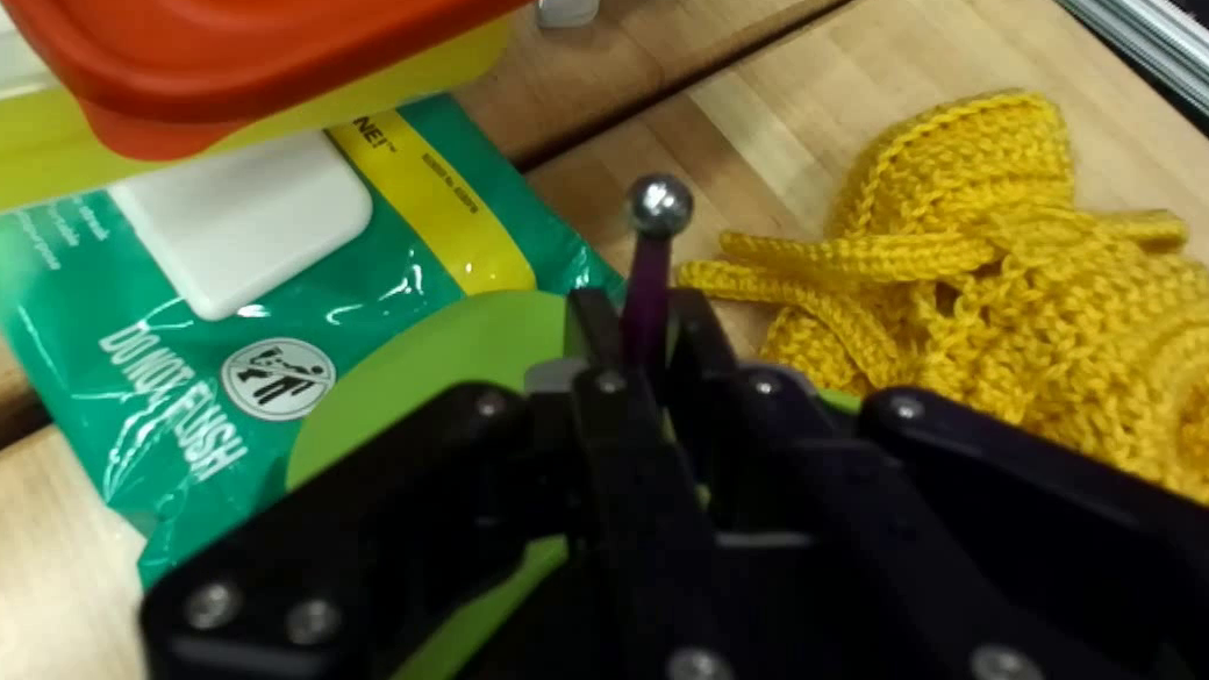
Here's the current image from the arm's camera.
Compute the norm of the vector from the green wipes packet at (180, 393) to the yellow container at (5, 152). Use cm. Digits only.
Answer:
7.2
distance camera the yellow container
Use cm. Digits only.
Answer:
20.0
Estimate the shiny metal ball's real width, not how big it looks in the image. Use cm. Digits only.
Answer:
1.1
